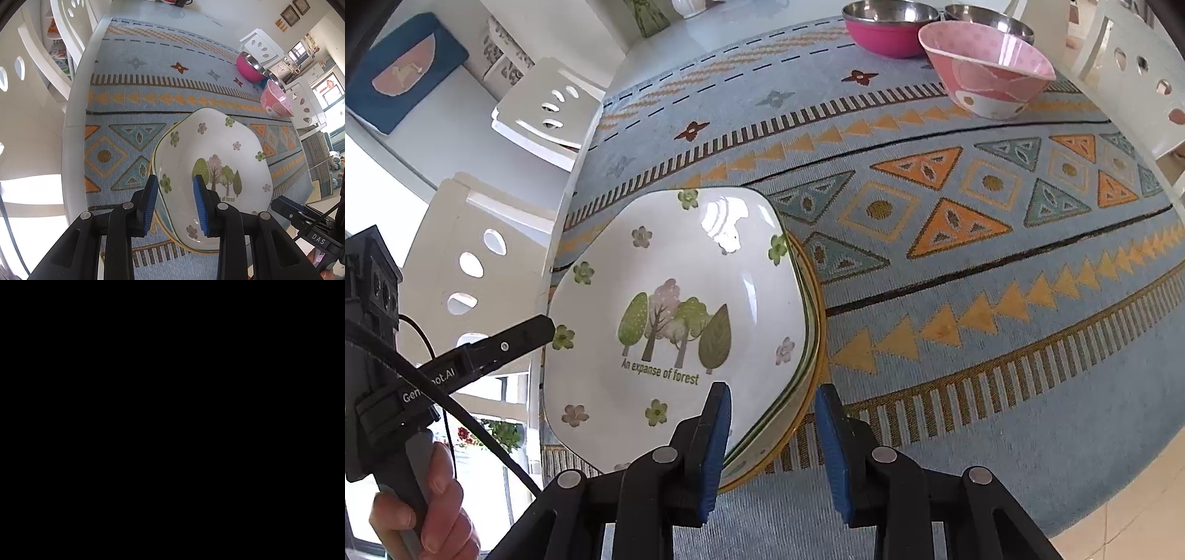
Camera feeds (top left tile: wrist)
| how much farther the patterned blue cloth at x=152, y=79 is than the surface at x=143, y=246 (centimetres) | 11.2 |
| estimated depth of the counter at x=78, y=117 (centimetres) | 17.2 |
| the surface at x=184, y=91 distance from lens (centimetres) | 26.6 |
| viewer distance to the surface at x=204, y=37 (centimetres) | 44.9 |
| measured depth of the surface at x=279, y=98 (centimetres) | 38.7 |
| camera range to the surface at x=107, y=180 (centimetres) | 15.8 |
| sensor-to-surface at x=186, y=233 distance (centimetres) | 12.0 |
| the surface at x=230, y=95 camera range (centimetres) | 32.2 |
